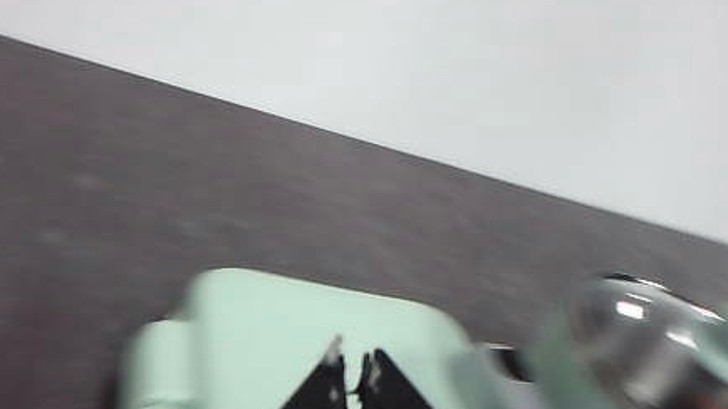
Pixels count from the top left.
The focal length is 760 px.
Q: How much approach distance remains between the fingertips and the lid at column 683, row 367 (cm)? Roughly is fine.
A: 23
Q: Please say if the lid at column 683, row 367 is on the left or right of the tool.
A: right
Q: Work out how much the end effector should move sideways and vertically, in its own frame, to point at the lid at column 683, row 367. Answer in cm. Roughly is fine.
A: 17 right, then 15 down
